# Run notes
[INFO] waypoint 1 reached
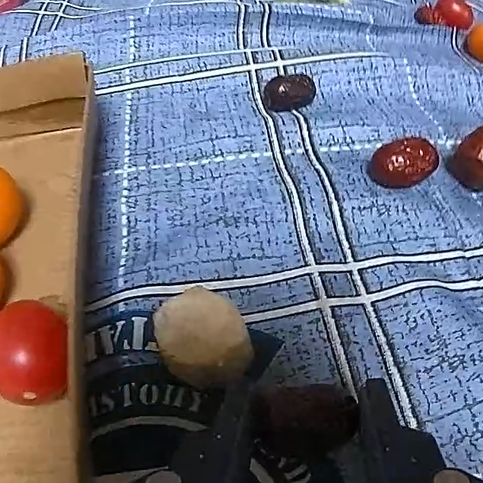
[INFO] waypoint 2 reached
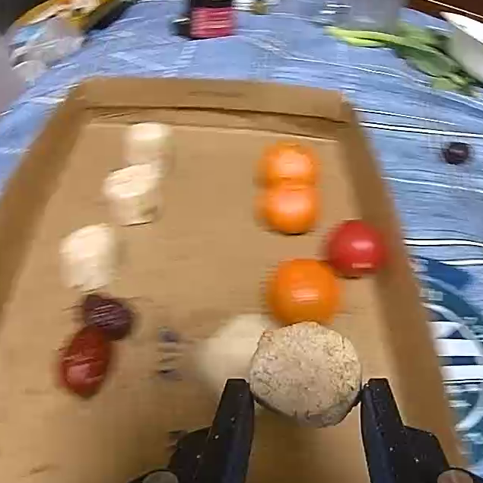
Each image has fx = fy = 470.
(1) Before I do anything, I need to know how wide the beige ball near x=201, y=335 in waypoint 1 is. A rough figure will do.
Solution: roughly 0.03 m
